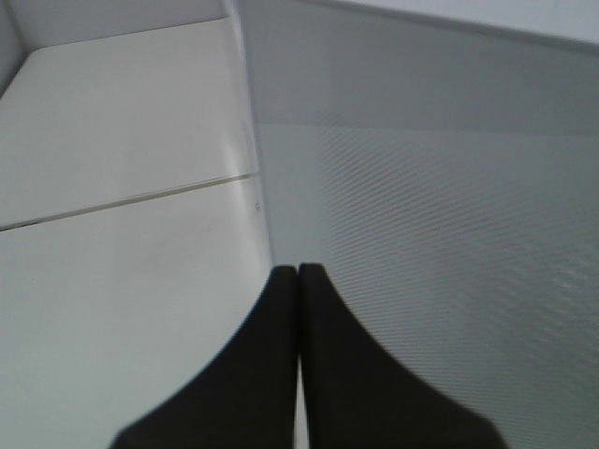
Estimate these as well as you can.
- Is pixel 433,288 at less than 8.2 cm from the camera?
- No
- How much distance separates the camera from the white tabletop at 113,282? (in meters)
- 0.42 m
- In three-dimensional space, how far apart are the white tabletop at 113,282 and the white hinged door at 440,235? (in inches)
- 13 in
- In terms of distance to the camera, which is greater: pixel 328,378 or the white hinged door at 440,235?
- The white hinged door at 440,235
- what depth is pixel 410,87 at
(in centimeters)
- 15 cm
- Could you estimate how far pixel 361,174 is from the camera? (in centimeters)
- 19 cm
